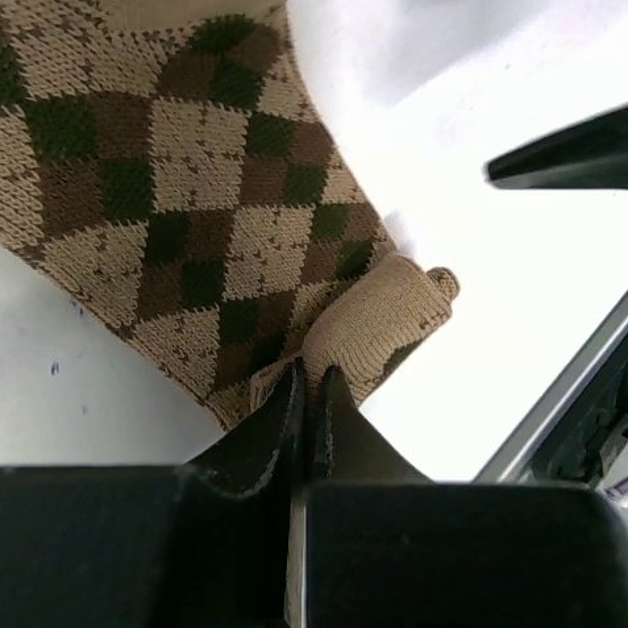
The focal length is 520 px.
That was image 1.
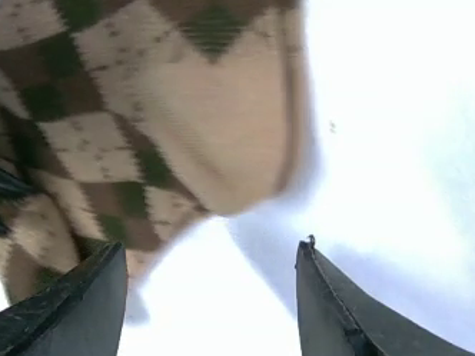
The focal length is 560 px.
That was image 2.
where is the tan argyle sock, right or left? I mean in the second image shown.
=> left
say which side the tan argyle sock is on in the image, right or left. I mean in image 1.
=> left
